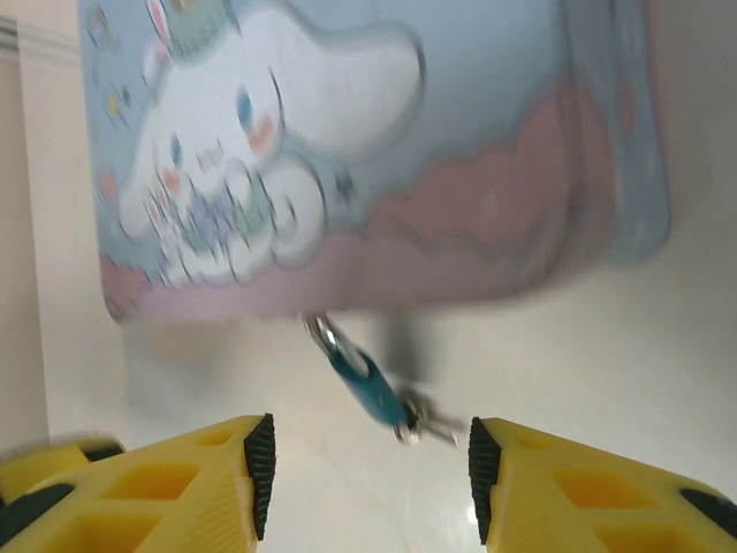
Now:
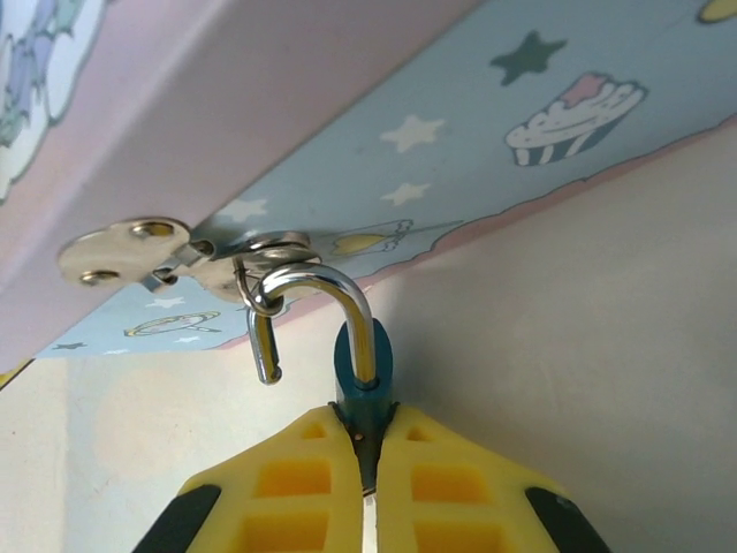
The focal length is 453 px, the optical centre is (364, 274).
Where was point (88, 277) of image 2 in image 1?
moved
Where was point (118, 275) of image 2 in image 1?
moved
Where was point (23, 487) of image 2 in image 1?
[109, 356]
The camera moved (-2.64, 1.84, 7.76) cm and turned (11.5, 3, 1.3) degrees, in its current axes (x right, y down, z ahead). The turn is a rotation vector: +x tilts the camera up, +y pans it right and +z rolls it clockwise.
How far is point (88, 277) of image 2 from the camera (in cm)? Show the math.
In image 1: it moved, so can't triangulate
Depth by eye ≈ 7.2 cm
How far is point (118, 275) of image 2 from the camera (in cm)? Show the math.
In image 1: it moved, so can't triangulate
Depth by eye ≈ 7.4 cm
